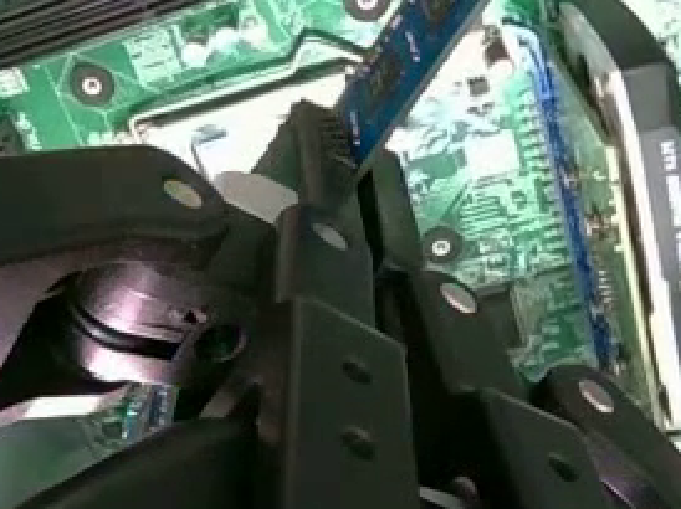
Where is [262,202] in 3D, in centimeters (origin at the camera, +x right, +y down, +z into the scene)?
(-1.1, -0.7, 13.8)

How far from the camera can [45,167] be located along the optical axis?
0.341ft

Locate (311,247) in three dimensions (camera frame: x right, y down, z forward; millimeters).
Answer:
(-4, -1, 120)

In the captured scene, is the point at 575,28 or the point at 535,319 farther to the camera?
the point at 535,319

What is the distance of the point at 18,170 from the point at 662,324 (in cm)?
15.0

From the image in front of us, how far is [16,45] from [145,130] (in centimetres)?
4.0

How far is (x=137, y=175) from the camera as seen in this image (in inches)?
4.44

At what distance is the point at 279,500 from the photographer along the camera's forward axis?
7.5cm

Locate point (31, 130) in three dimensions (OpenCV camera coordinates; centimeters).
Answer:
(-8.5, -3.4, 26.2)

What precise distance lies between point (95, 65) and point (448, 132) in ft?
0.311

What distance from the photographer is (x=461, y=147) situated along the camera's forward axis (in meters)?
0.267

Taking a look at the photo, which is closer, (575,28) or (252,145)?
(575,28)

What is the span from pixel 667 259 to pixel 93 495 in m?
0.153

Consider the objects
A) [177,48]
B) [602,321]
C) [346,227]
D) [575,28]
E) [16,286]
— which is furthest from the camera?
[602,321]

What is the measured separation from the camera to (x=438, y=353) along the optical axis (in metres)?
0.116

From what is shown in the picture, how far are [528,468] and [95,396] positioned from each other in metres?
0.048

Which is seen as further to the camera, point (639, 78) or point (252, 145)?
point (252, 145)

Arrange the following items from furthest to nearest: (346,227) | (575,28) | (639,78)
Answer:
(575,28)
(639,78)
(346,227)

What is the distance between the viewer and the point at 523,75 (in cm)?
25.6

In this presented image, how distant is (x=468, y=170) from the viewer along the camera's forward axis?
0.889 feet

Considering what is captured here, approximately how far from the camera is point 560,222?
0.919 feet

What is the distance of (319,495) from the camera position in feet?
0.253

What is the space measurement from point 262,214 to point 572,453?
0.176 feet
